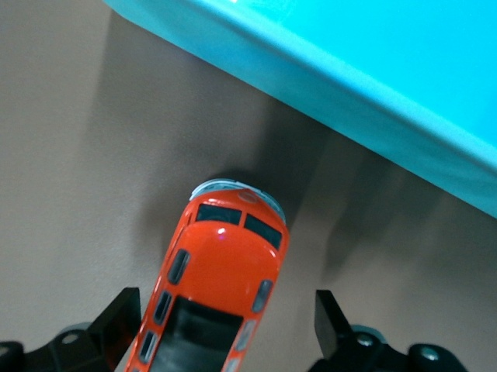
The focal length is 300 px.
end effector tip to the bus at pixel column 225, row 264 distance: 0.06m
